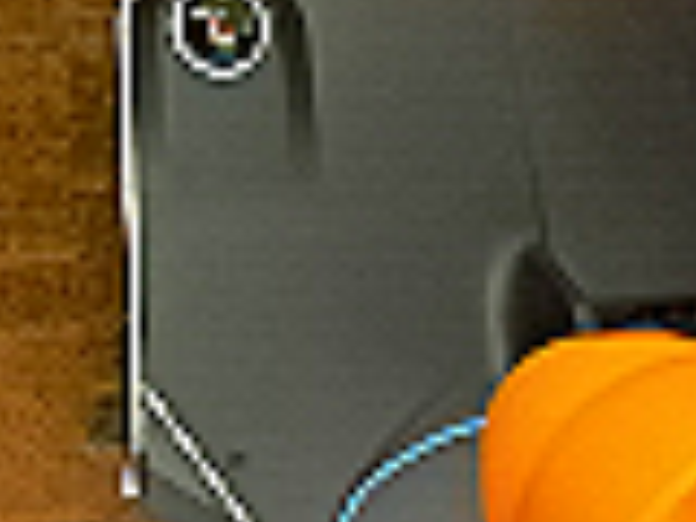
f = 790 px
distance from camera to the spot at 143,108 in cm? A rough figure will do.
43 cm
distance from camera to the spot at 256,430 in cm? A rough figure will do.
41 cm
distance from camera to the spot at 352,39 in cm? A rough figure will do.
46 cm
